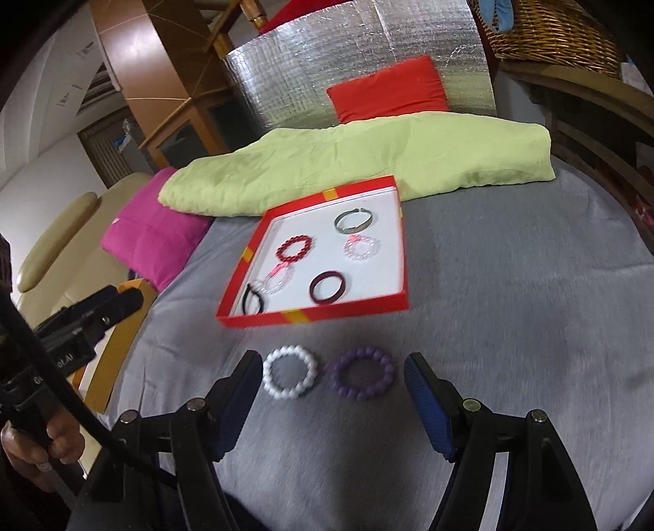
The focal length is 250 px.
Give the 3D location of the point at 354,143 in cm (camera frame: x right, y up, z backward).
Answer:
(4.5, 28.3, -43.2)

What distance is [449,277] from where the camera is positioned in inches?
10.36

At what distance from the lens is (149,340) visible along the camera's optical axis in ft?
1.363

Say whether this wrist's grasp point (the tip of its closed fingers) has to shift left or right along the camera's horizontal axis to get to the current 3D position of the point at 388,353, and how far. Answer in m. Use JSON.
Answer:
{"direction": "right", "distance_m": 0.054}

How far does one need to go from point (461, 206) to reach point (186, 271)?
0.568 meters

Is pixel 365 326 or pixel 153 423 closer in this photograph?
pixel 153 423

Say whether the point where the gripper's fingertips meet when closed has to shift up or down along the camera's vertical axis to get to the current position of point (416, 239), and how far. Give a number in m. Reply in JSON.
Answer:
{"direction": "up", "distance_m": 0.101}

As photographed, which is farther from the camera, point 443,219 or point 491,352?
point 443,219

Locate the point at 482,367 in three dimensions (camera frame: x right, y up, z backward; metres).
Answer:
(0.133, -0.071, -0.185)

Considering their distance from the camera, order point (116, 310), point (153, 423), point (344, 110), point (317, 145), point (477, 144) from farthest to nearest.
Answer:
point (344, 110)
point (317, 145)
point (477, 144)
point (116, 310)
point (153, 423)

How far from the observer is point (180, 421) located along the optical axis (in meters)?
0.061

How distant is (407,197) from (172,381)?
19.20 inches

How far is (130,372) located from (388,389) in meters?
0.513

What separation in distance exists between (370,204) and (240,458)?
414mm

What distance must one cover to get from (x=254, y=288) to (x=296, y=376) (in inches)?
6.88

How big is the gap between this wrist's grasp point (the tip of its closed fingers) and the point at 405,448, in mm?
117

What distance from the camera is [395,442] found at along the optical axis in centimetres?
17.4

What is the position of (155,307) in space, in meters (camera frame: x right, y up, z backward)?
(-0.420, -0.047, -0.491)

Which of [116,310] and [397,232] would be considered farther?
[397,232]

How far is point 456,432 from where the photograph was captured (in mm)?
64

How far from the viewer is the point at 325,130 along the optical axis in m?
0.661

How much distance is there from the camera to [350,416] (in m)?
0.204

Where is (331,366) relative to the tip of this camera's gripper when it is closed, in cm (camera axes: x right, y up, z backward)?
(-0.1, -4.3, -11.7)

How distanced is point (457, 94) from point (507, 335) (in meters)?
0.882

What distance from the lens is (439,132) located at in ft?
1.215

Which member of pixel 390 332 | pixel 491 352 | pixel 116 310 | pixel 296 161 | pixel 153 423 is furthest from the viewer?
pixel 296 161

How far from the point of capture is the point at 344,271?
32.3cm
